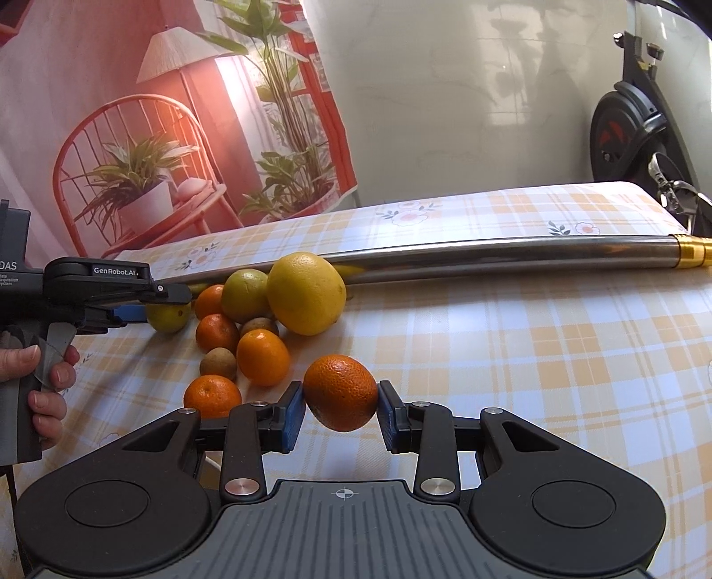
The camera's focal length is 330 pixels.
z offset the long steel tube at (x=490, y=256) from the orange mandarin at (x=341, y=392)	10.3 centimeters
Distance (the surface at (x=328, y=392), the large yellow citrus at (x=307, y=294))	10.6 centimeters
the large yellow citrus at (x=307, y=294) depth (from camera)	22.0 centimeters
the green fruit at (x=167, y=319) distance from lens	28.5 centimeters
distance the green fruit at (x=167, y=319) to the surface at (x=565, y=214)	41.0 centimeters
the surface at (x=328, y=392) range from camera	12.4 centimeters
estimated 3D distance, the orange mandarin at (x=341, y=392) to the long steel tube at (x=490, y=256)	16.7 centimeters
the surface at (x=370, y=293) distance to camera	26.6 centimeters
